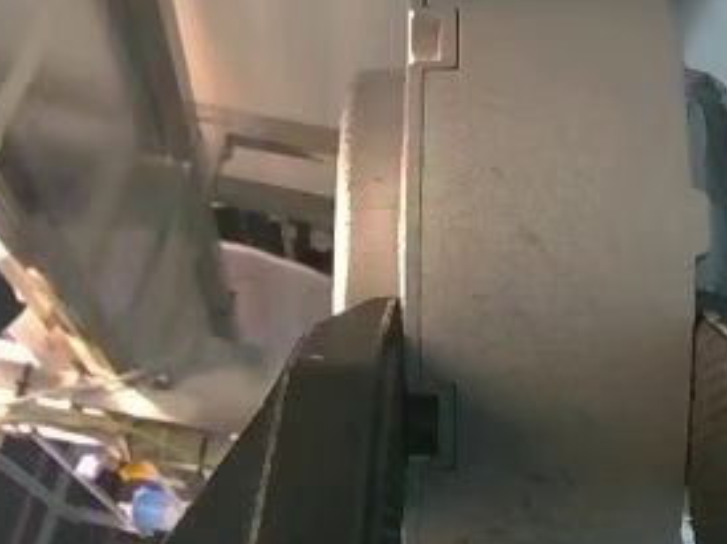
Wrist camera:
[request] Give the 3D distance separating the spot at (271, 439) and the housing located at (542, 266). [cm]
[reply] Approximately 2.9 centimetres.
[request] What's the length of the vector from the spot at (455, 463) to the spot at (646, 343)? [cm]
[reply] Approximately 2.0 centimetres.
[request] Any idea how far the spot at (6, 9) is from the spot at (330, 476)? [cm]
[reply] Approximately 58.6 centimetres.
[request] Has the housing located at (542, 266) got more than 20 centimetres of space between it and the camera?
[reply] No.
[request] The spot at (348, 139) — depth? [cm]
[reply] Approximately 10.9 centimetres.
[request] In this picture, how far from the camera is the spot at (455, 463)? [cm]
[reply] Approximately 9.3 centimetres.
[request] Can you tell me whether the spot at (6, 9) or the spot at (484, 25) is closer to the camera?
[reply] The spot at (484, 25).
